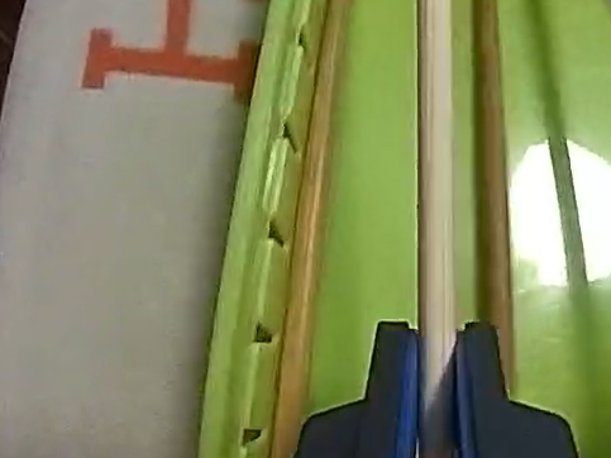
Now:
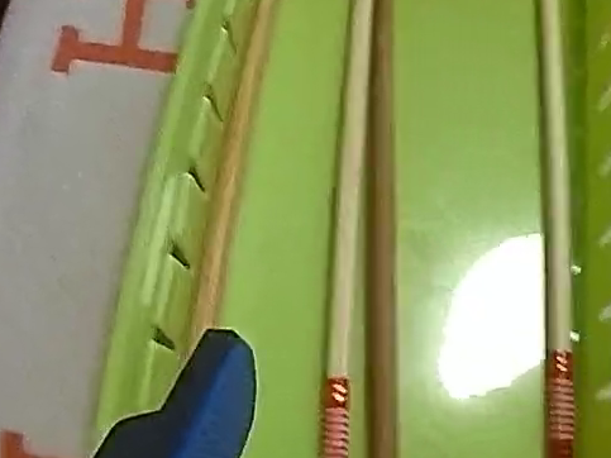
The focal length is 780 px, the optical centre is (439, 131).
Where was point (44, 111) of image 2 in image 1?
[78, 135]
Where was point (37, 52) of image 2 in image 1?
[64, 62]
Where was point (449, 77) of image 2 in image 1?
[559, 80]
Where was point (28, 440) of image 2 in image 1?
out of view
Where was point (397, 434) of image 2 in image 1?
out of view
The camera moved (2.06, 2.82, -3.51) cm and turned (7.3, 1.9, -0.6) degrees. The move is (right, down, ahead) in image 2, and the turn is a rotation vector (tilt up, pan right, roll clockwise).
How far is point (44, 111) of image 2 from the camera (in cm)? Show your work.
Match in image 1: (78, 135)
Lens distortion: too large to triangulate
Estimated depth ≈ 20.7 cm
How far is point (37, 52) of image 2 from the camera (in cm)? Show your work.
Match in image 1: (64, 62)
Lens distortion: too large to triangulate
Estimated depth ≈ 21.4 cm
